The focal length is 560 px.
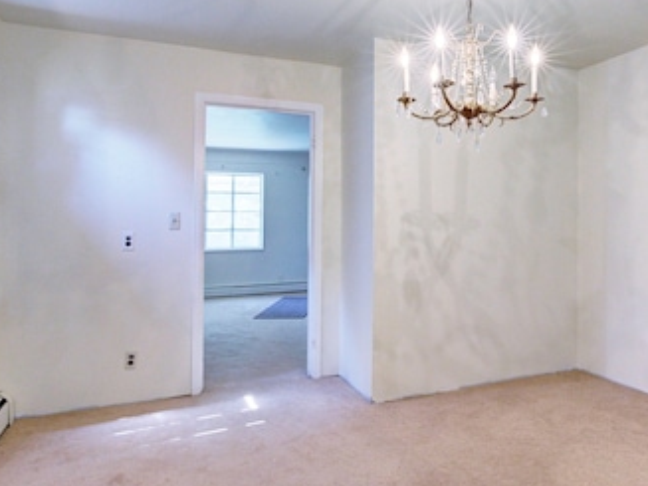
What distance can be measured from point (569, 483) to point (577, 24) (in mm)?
2649

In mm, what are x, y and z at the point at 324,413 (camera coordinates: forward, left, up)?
(3621, -20, -1092)

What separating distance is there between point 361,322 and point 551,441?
1.53 m

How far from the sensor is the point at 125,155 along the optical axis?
3.99 meters

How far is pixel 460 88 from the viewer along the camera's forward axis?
2409 mm

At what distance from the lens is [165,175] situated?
4.07 m

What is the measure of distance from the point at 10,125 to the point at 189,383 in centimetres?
199

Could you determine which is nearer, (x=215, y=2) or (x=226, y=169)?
(x=215, y=2)

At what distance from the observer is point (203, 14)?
11.2ft

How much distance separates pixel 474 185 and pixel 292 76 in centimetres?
159

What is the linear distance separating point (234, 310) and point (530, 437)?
544 centimetres

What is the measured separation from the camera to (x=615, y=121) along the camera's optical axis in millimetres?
3977

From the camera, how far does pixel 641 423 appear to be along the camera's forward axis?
317 centimetres

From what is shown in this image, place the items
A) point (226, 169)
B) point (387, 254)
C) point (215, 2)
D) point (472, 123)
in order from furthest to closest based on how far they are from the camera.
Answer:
1. point (226, 169)
2. point (387, 254)
3. point (215, 2)
4. point (472, 123)

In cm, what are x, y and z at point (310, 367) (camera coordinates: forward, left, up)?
(446, 8, -98)

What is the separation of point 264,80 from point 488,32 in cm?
164

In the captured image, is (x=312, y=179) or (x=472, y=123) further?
(x=312, y=179)

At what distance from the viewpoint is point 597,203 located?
418cm

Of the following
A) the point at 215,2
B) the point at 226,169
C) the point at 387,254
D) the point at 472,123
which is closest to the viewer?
the point at 472,123

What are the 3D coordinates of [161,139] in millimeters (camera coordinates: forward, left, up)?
(4052, 1071, 696)

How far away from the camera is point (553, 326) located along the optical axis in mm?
4309

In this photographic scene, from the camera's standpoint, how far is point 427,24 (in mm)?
3433
